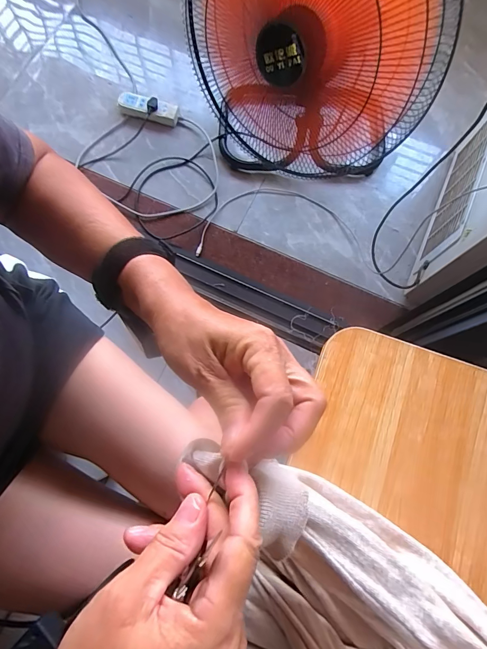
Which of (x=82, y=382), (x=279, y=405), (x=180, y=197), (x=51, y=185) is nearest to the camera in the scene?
(x=279, y=405)

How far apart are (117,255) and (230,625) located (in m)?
0.233

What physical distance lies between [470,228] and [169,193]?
0.707 metres

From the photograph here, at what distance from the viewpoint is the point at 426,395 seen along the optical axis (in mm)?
341

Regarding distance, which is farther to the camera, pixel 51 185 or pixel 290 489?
pixel 51 185

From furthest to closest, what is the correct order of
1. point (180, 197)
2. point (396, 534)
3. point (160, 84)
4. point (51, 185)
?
point (160, 84), point (180, 197), point (51, 185), point (396, 534)

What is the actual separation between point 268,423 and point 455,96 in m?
1.353

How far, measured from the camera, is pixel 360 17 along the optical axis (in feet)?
1.823

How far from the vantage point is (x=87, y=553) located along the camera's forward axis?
0.356 metres

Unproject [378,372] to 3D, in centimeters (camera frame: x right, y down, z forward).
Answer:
(12.7, 4.6, 34.4)

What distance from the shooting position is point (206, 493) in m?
0.210

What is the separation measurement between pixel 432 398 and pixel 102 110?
1.077m

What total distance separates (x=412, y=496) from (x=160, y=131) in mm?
1037

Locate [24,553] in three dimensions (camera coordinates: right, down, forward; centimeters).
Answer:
(-20.8, 21.8, 34.6)

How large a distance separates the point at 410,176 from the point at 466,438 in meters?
0.914

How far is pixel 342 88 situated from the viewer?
2.409 ft

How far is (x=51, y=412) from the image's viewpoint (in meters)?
0.391

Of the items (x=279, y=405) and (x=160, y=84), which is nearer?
(x=279, y=405)

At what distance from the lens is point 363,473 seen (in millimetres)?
322

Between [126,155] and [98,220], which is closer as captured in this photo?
[98,220]

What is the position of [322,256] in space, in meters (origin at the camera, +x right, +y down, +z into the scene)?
(0.204, -0.176, 0.940)

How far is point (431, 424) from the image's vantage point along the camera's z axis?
336mm

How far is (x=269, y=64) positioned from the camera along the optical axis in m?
0.618
